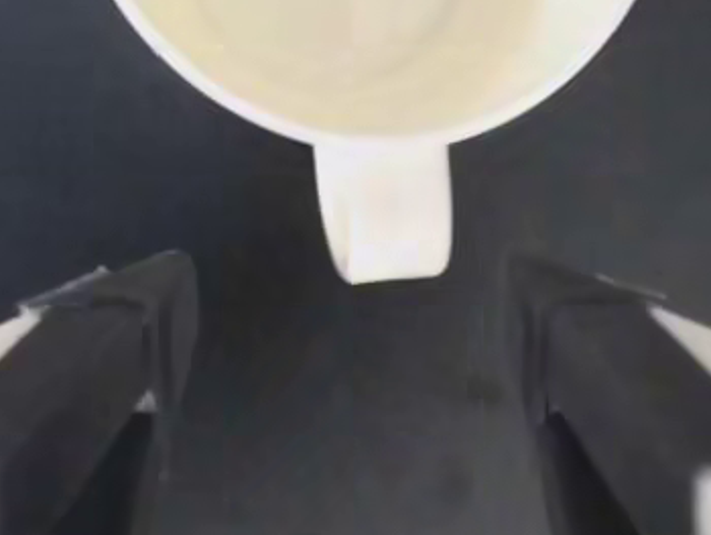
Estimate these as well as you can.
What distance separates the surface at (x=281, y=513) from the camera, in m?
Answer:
~0.259 meters
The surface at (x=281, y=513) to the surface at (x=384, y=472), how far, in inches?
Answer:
~0.9 inches
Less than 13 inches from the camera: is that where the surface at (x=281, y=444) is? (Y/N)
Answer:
Y
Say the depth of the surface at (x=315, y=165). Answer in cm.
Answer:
~25.2 centimeters
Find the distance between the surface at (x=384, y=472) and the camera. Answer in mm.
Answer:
~260 millimeters
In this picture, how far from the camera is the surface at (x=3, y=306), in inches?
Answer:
~9.8 inches
